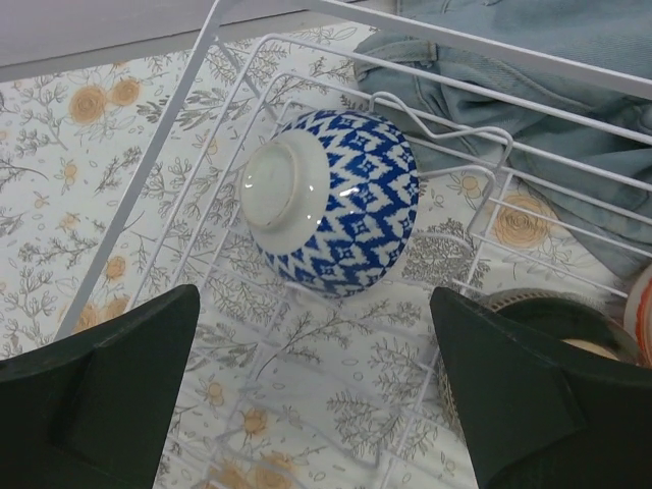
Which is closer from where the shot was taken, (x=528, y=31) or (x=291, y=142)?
(x=291, y=142)

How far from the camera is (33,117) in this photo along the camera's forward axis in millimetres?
384

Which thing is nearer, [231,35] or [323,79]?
[323,79]

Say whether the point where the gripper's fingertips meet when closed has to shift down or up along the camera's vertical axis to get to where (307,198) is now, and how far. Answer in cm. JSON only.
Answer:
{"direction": "up", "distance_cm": 4.3}

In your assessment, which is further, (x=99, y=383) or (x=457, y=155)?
(x=457, y=155)

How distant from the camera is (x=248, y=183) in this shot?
22.0 cm

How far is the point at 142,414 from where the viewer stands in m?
0.10

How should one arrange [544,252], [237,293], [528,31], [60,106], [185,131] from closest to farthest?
[528,31] → [544,252] → [237,293] → [185,131] → [60,106]

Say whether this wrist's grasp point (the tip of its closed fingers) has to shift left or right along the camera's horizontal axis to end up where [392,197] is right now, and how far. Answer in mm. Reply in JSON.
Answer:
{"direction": "right", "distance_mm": 39}

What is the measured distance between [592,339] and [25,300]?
0.42 meters

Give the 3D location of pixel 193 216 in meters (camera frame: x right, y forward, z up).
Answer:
(-0.104, 0.331, 0.026)

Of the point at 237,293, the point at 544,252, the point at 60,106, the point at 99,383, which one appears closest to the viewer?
the point at 99,383

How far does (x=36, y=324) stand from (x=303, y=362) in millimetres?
240

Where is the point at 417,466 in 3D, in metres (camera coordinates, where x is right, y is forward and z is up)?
(0.067, 0.266, -0.146)

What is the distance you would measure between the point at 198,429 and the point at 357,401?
123 mm

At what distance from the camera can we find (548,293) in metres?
0.23

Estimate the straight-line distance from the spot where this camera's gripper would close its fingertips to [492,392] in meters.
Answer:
0.07

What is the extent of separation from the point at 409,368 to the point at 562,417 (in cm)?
21.4

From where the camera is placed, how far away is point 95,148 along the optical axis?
36.2 cm

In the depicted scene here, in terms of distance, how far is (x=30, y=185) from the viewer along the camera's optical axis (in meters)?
0.37

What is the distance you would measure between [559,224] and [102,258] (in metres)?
0.29

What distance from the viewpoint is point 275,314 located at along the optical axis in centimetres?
30.1

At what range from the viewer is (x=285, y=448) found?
28.5 centimetres

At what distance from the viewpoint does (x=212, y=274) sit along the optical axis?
318 millimetres

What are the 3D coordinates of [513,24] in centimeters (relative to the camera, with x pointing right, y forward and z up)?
(12.7, 25.7, 14.5)

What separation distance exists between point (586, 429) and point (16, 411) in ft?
0.30

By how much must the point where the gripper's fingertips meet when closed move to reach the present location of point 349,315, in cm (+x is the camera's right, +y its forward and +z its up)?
(2.4, 14.0, -3.0)
